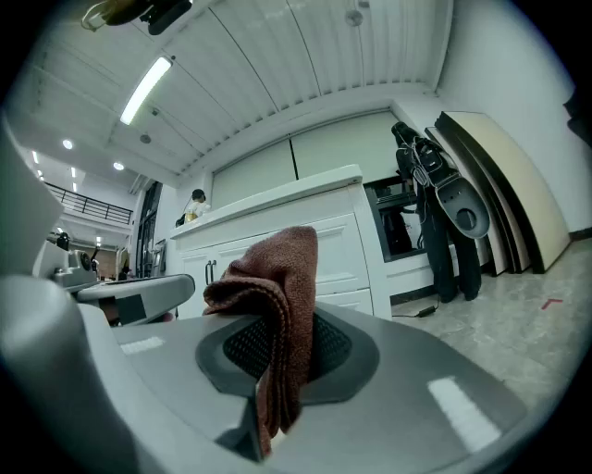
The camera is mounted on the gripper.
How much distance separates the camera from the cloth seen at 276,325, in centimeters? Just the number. 7.5
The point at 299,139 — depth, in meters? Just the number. 1.995
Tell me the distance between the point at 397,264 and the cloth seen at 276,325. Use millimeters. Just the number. 1499
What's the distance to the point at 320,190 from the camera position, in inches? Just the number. 17.1
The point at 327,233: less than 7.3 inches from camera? nope
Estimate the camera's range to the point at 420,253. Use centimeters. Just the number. 111.6
